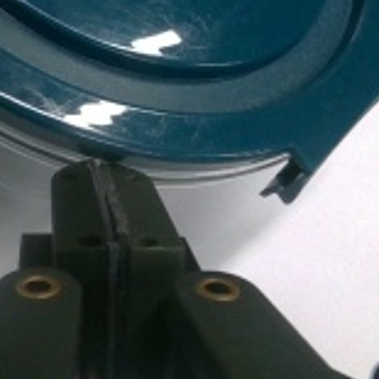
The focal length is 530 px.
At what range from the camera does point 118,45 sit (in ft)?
0.311

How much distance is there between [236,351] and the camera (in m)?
0.060

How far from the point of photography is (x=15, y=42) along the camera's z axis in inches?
3.43

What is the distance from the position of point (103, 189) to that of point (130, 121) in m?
0.015

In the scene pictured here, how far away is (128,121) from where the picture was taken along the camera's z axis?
91 millimetres

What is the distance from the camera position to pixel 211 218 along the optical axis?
184mm

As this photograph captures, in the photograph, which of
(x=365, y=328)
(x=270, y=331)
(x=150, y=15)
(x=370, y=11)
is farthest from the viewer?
(x=365, y=328)

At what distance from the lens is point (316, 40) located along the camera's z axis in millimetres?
125

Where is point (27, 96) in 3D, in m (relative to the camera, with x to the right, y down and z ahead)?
(-0.026, -0.015, 0.083)

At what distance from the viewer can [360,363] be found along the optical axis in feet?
0.637

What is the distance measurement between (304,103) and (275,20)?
0.018 m

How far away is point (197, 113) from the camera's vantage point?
0.328 feet

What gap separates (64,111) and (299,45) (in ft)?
0.189

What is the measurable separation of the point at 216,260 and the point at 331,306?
0.046 meters

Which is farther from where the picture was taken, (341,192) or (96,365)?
(341,192)

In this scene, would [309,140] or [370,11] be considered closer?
[309,140]

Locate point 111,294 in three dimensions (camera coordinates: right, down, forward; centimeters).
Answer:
(-1.1, 1.5, 7.2)

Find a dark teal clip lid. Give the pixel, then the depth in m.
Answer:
(130,1), 0.100 m
